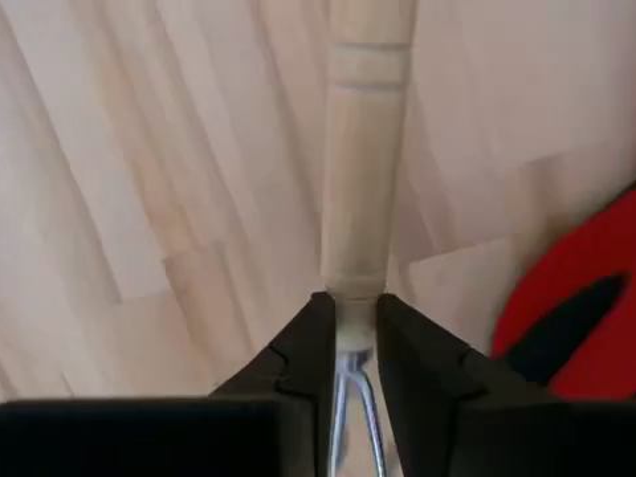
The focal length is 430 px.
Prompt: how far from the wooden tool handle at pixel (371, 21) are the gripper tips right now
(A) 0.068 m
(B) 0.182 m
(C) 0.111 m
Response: A

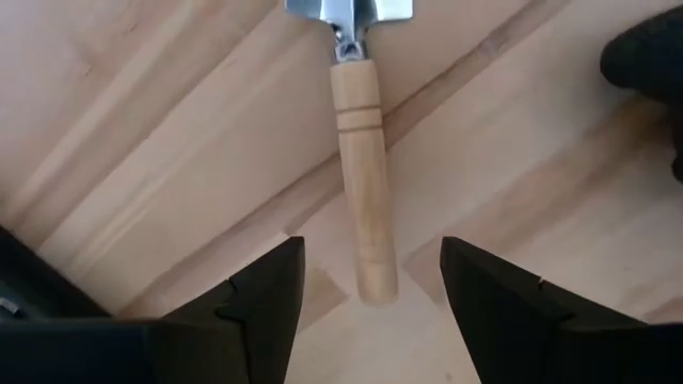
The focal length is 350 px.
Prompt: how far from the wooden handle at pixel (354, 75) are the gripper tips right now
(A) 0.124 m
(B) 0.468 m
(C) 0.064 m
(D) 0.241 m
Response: C

